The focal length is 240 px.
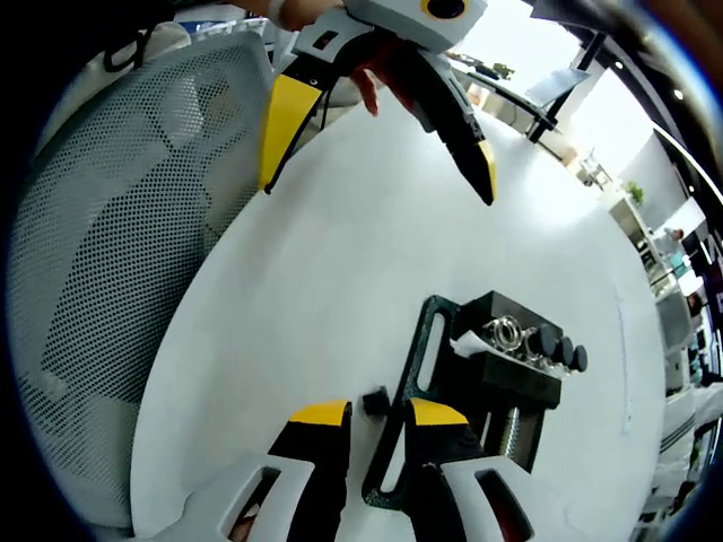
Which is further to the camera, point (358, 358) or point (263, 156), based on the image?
point (358, 358)

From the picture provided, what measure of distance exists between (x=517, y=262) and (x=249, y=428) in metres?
0.276

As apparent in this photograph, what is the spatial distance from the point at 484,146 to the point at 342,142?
0.170 meters

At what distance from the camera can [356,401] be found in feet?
0.435

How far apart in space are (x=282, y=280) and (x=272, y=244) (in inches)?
1.25

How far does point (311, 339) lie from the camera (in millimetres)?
143

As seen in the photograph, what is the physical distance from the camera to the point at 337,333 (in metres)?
0.149

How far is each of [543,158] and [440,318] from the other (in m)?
0.628

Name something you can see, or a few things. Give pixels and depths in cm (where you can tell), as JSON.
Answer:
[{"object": "small dark loose rubber stopper", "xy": [374, 400], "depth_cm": 12.7}, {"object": "grey mesh chair", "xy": [113, 260]}]

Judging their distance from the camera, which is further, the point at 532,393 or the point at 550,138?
the point at 550,138

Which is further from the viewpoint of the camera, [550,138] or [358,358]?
[550,138]

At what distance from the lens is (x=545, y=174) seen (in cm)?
39.2

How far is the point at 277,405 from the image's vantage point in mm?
120

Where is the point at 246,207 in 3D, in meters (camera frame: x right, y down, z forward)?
(-0.107, -0.068, 0.174)

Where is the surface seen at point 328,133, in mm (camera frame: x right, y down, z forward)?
(-55, -188, 245)

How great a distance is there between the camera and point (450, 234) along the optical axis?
211mm

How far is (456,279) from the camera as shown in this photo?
19.0 cm

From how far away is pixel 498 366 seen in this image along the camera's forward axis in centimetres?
11.5
